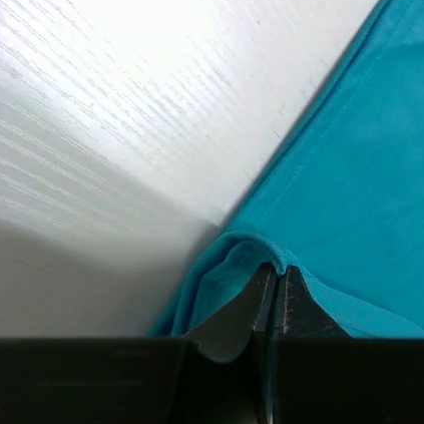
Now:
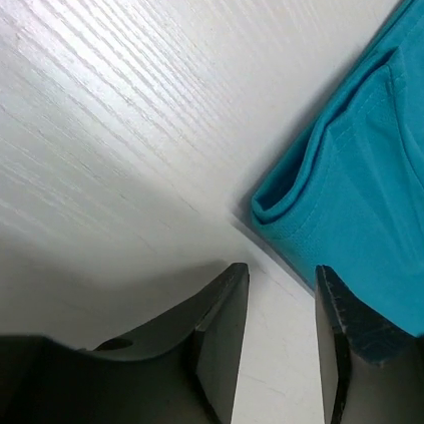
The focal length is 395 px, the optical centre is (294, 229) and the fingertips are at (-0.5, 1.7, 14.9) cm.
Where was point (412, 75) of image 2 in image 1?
[330, 174]
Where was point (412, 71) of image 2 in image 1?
[330, 169]
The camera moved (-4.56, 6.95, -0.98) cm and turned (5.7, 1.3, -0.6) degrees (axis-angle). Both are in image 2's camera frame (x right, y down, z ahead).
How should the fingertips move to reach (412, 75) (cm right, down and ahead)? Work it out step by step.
In image 1: (330, 174)
Lens distortion: small
With the camera's turn undone = (330, 174) rotated by (-5.7, -1.3, 0.6) degrees = (321, 214)
Parallax in y = 214 − 75 = 139 px
Pixels from centre = 214 − 229 = -15 px
Depth = (focal length × move down − pixels from centre × move ahead) ÷ parallax = (395 × 6.95 − (-15) × (-0.98)) ÷ 139 = (2745.25 − 14.7) ÷ 139 = 2730.55 ÷ 139 = 19.6 cm
Right of the camera = (x − centre x) × depth ÷ focal length = (412 − 294) × 19.6 ÷ 395 = 5.9 cm
Down from the camera = (y − centre y) × depth ÷ focal length = (75 − 229) × 19.6 ÷ 395 = -7.6 cm
Offset = (right, down, depth) − fingertips = (5.9, -7.6, 19.6) − (-0.5, 1.7, 14.9) = (6.4, -9.3, 4.7) cm
Would closing now pinch that exact spot? no
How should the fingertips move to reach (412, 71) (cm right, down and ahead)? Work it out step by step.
In image 1: (330, 169)
Lens distortion: small
With the camera's turn undone = (330, 169) rotated by (-5.7, -1.3, 0.6) degrees = (321, 209)
Parallax in y = 209 − 71 = 138 px
Pixels from centre = 209 − 229 = -20 px
Depth = (focal length × move down − pixels from centre × move ahead) ÷ parallax = (395 × 6.95 − (-20) × (-0.98)) ÷ 138 = (2745.25 − 19.6) ÷ 138 = 2725.65 ÷ 138 = 19.8 cm
Right of the camera = (x − centre x) × depth ÷ focal length = (412 − 294) × 19.8 ÷ 395 = 5.9 cm
Down from the camera = (y − centre y) × depth ÷ focal length = (71 − 229) × 19.8 ÷ 395 = -7.9 cm
Offset = (right, down, depth) − fingertips = (5.9, -7.9, 19.8) − (-0.5, 1.7, 14.9) = (6.4, -9.6, 4.9) cm
Would closing now pinch that exact spot? no
